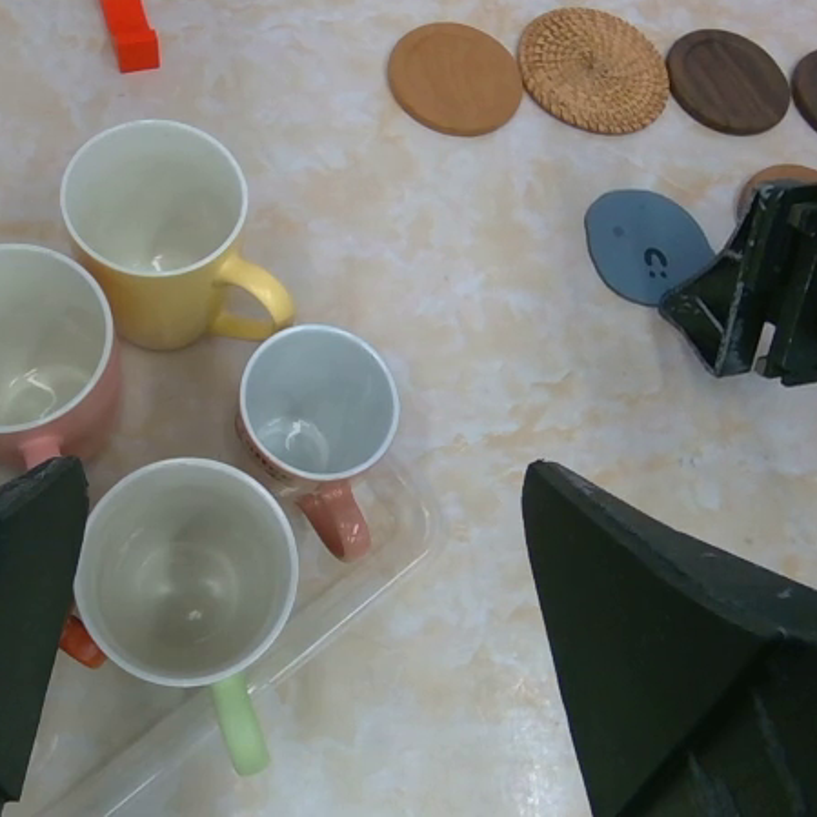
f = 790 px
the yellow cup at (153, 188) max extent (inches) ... 4.2
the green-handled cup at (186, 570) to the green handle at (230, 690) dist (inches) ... 4.2
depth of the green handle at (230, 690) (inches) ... 11.1
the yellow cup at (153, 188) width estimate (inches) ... 2.9
